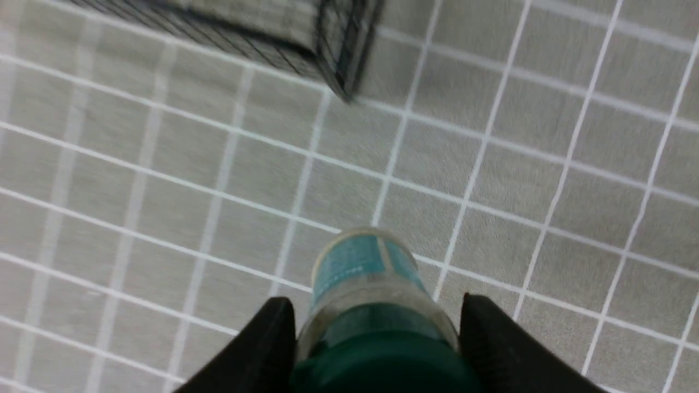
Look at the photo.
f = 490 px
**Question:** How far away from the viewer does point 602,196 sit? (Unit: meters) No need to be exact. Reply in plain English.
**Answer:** The distance between the lens and point 602,196 is 0.30 meters.

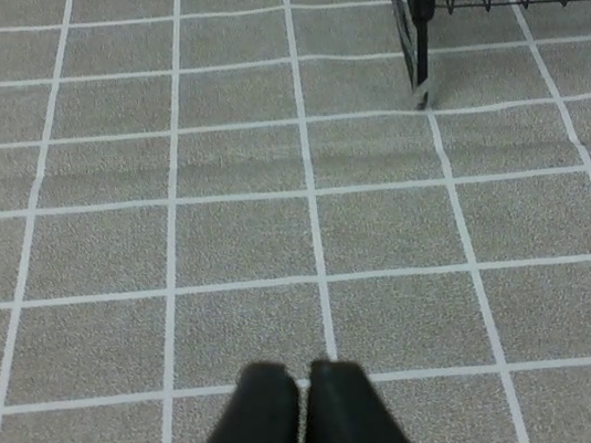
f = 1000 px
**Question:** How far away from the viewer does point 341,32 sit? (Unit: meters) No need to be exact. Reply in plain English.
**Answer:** The distance between the lens and point 341,32 is 0.41 meters.

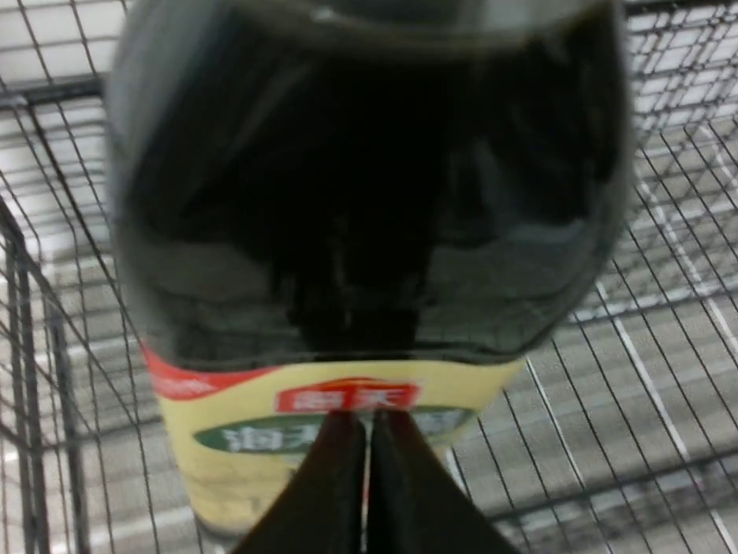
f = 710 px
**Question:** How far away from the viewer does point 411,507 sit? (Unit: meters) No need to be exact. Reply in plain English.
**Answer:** The distance between the lens and point 411,507 is 0.08 meters.

